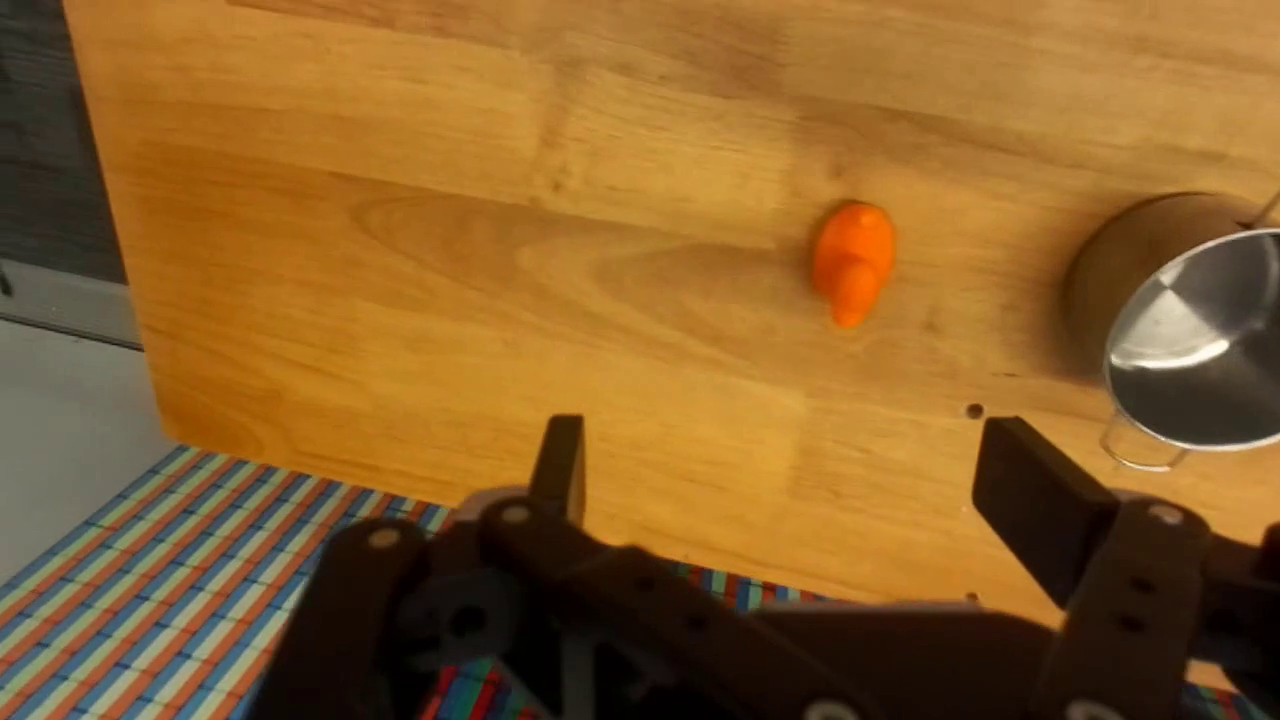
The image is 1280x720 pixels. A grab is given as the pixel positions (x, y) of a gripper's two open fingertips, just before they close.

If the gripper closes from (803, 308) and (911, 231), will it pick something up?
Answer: Yes

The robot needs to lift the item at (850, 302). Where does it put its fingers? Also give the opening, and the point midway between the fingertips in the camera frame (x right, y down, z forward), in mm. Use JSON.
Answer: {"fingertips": [[814, 196], [887, 331]], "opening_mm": 77, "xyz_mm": [99, -46, 346]}

